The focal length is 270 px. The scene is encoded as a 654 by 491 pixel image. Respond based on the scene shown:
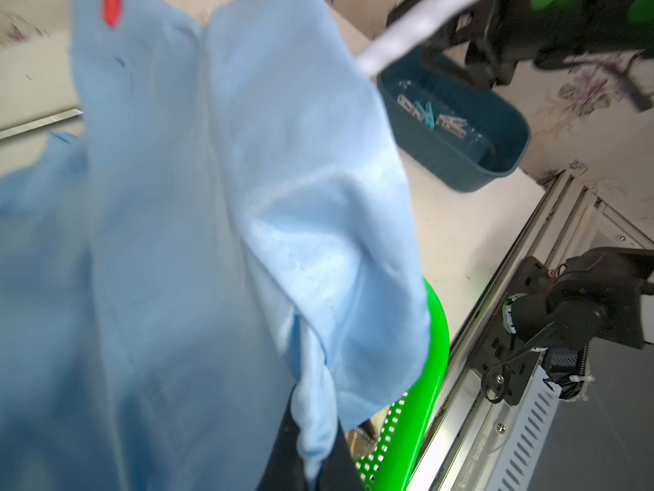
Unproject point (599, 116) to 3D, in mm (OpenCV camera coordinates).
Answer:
(439, -196, 470)

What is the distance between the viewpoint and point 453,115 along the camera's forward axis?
513 millimetres

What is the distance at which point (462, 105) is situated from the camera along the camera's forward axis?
1.641ft

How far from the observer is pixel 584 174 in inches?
20.87

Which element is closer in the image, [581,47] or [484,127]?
[581,47]

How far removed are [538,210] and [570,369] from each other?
0.248 meters

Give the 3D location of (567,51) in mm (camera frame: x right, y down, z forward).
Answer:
(180, -137, 216)

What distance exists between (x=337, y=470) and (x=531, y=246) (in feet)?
1.676

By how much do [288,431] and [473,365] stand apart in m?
0.359

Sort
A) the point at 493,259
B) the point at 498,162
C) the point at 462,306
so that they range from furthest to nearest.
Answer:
the point at 498,162, the point at 493,259, the point at 462,306

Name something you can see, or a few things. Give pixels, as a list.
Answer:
- red clothespin (111, 10)

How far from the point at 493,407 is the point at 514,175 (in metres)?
0.362

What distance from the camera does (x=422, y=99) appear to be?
51.1 centimetres

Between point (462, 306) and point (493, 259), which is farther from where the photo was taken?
point (493, 259)

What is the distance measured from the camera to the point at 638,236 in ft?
1.716

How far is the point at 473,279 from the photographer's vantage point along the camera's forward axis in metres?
0.410

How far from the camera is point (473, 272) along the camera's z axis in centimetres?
41.4

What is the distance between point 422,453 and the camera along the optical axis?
317mm
